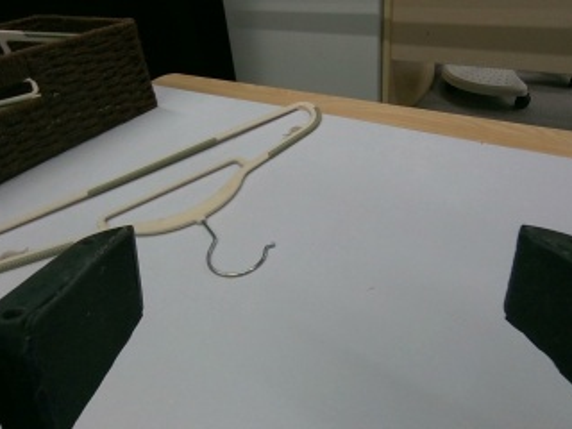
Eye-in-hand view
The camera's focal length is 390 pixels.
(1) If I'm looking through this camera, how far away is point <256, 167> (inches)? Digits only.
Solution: 15.6
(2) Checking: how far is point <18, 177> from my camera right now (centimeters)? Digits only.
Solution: 44.1
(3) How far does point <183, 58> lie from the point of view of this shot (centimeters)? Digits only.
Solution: 147.1
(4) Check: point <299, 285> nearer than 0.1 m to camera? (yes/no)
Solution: no
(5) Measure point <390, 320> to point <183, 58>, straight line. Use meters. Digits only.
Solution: 1.472
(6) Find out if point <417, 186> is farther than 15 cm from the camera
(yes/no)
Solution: yes
